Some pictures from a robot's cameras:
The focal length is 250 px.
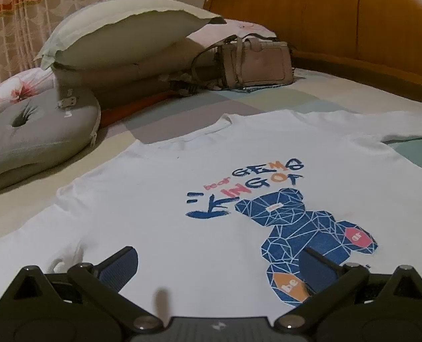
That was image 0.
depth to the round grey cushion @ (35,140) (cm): 34
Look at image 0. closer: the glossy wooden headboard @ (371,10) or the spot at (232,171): spot at (232,171)
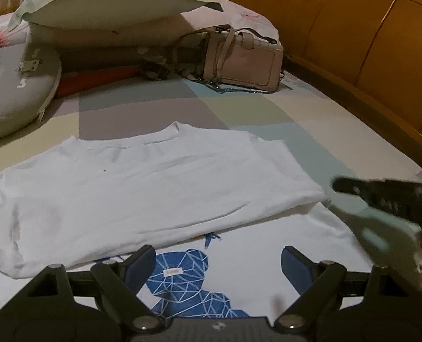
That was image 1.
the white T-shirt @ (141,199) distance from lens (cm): 26
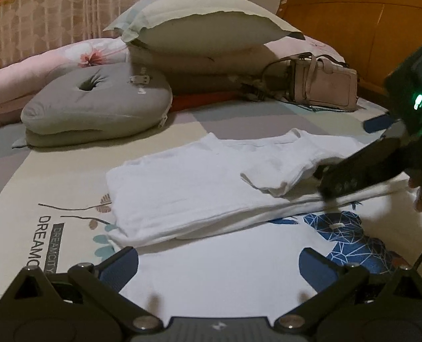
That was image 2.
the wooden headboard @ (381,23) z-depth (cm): 70
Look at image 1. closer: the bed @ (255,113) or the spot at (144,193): spot at (144,193)
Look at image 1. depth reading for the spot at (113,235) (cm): 21
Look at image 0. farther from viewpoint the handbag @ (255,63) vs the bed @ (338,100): handbag
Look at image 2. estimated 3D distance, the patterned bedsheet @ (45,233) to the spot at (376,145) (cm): 34
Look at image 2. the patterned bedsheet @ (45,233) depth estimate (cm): 22
